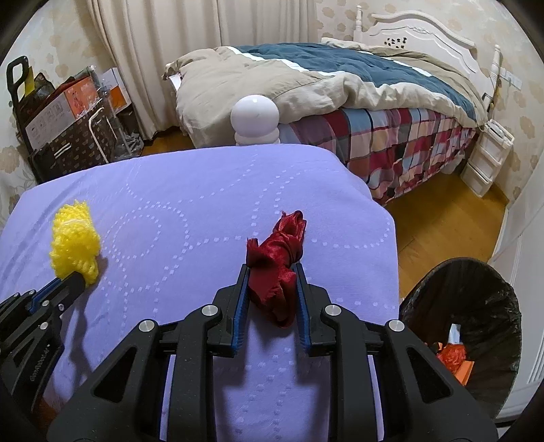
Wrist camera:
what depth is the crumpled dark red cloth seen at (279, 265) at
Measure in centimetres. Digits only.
10.4
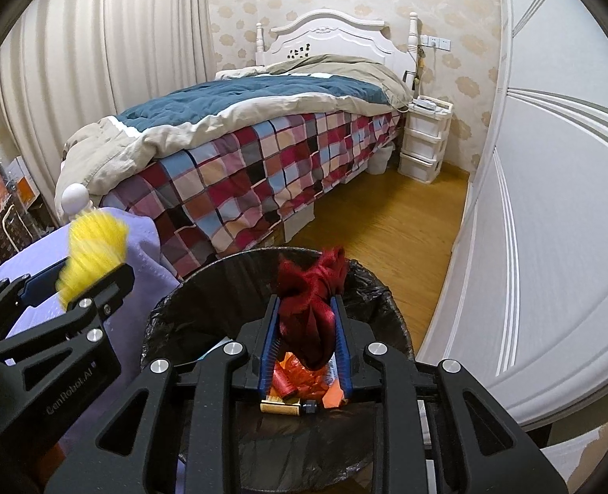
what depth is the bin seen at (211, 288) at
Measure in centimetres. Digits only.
28.2
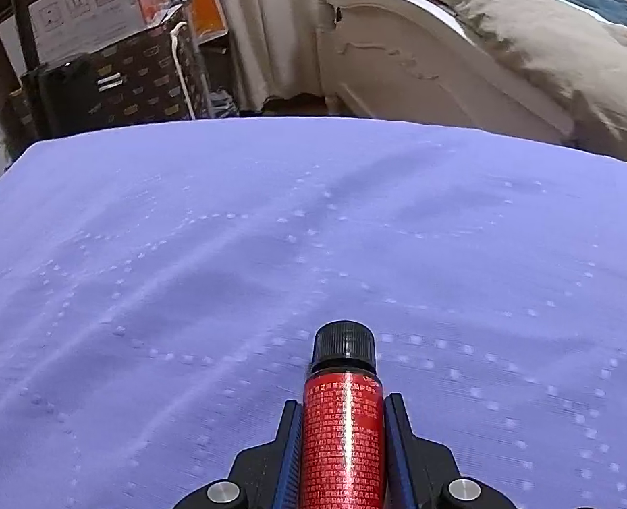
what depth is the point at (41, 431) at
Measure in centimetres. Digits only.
12.4
